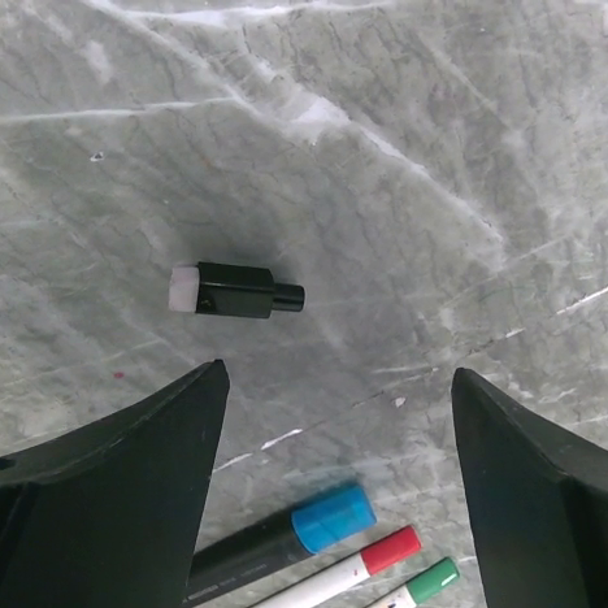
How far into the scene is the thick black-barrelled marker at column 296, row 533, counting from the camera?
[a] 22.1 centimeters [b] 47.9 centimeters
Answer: a
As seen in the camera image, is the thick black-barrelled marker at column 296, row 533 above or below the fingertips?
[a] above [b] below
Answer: b
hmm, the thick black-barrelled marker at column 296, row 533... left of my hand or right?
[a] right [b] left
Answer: b
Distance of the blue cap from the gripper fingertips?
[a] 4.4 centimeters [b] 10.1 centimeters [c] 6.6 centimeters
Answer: b
